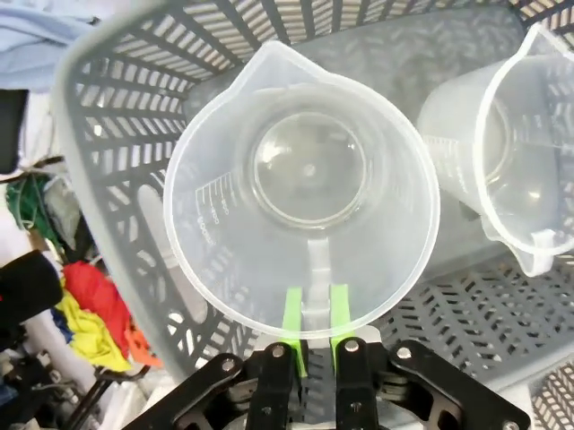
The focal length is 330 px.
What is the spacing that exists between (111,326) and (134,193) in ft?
4.022

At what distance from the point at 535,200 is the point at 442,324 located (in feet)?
0.446

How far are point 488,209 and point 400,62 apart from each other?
13.7 cm

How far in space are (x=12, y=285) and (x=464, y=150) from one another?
1.188 m

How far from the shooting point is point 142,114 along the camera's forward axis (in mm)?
169

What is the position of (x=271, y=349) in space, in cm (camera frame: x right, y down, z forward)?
(-0.6, 4.4, 10.6)

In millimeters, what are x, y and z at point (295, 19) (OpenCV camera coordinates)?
(3, -113, 159)

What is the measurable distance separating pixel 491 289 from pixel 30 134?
1.782m

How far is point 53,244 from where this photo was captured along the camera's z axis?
1.122 metres

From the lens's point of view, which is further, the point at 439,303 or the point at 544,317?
the point at 439,303

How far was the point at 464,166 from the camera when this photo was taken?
4.95 inches

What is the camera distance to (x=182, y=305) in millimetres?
167

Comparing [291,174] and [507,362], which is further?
[291,174]

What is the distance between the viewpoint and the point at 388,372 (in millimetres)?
94

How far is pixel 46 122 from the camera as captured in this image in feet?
3.819

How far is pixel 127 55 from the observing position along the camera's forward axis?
12.8 cm

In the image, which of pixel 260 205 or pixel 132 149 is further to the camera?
pixel 260 205

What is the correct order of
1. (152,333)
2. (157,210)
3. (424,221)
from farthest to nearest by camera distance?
(157,210), (152,333), (424,221)

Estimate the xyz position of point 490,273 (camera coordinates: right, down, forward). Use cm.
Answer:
(16.0, 4.3, 22.4)

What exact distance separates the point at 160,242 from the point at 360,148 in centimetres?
12.7

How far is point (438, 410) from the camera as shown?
7.9 cm

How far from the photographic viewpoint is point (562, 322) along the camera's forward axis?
14.1 centimetres

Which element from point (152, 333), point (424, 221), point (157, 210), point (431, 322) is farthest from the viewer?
point (431, 322)
